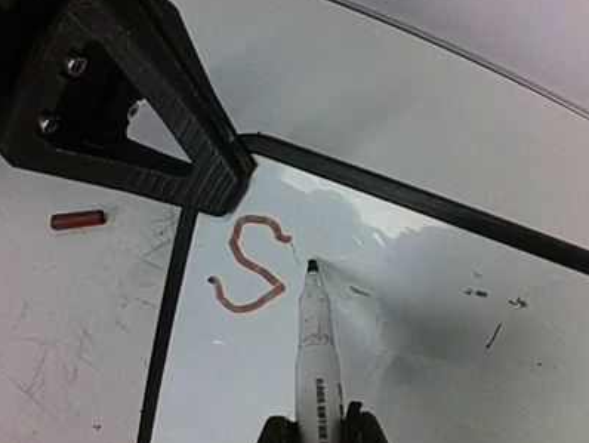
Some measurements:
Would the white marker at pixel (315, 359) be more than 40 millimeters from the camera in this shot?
yes
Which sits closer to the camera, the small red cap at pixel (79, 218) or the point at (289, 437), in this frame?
the point at (289, 437)
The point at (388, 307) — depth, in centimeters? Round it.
13 centimeters
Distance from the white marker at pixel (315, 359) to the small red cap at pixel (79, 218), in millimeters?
308 millimeters
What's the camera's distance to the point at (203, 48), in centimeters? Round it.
53 centimeters
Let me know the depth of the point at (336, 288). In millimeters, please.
136 millimeters
